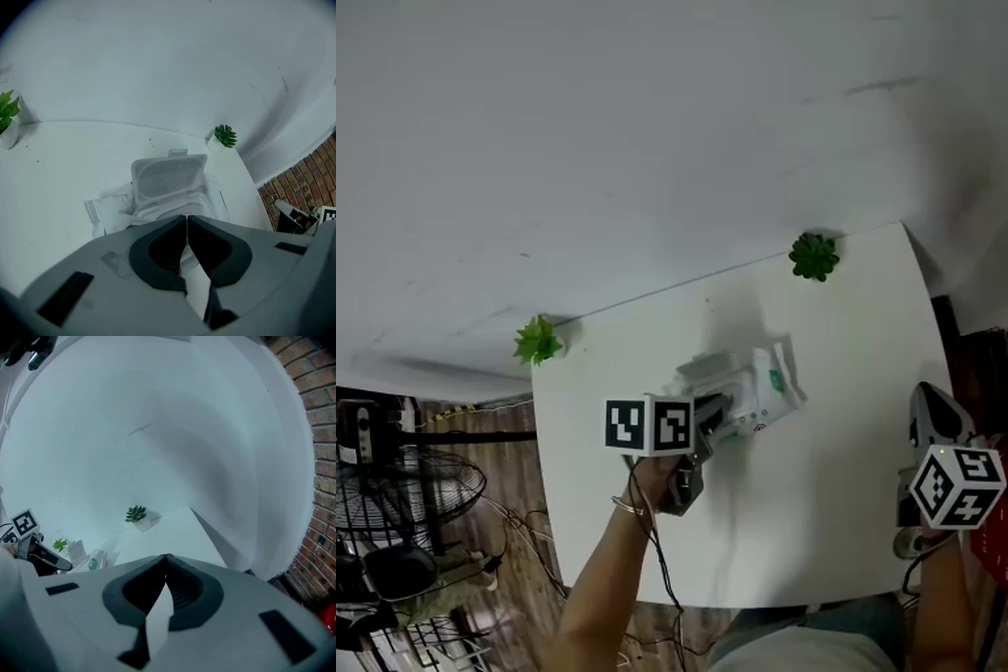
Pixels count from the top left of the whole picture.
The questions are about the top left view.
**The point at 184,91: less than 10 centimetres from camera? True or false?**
false

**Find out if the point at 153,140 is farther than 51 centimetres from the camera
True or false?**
false

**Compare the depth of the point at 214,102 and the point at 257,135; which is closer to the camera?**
the point at 214,102

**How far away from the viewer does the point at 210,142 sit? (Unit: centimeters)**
25.6 centimetres

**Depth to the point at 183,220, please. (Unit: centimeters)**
9.3 centimetres

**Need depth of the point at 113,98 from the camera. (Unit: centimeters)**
15.2 centimetres

